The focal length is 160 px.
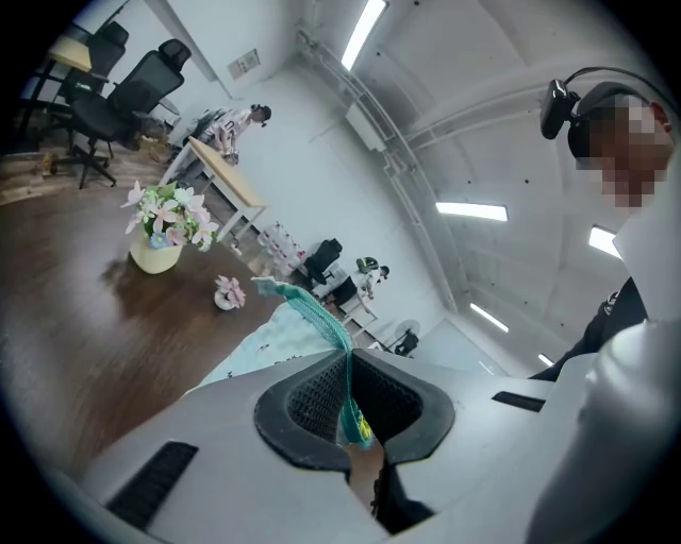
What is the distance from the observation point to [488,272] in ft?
11.498

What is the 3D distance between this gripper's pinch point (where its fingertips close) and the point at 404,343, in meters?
5.156

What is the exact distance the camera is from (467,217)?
3.002 m

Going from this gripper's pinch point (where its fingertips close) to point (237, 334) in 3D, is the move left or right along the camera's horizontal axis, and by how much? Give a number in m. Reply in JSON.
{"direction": "left", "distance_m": 0.295}

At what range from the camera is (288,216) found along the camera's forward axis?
3.052 metres

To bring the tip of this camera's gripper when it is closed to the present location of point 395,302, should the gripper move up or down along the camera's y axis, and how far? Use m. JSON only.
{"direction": "down", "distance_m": 0.835}

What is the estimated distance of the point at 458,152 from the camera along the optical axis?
79.64 inches

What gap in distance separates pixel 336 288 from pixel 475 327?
4747 mm

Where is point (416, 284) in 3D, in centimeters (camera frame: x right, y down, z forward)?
(207.0, 36.5, 451.0)

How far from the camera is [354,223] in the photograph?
344.5 centimetres

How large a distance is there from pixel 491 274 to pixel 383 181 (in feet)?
12.207

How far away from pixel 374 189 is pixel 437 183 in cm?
143.2

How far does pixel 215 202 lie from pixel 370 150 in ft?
10.111

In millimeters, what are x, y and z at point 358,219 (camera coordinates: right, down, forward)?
(264, -1154, 3433)

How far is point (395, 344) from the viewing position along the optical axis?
485.7cm

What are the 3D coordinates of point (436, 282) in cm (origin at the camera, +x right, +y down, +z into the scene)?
(287.3, 32.6, 472.0)

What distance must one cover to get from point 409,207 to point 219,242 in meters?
3.468

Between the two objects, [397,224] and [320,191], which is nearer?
[320,191]

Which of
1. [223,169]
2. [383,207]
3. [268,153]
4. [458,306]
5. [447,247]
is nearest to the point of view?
[223,169]

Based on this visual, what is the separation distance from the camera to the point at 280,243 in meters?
2.952

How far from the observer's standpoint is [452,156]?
7.155 feet

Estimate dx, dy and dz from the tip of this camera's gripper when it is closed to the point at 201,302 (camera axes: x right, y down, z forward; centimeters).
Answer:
(-37.5, 2.4, 21.6)

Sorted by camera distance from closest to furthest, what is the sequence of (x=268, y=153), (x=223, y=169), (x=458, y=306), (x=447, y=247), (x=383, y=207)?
(x=223, y=169), (x=268, y=153), (x=383, y=207), (x=447, y=247), (x=458, y=306)

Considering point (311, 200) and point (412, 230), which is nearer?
point (311, 200)

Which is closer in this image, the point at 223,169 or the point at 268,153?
the point at 223,169

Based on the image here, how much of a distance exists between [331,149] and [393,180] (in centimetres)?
138.7

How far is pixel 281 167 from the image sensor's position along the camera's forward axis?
2.673 metres
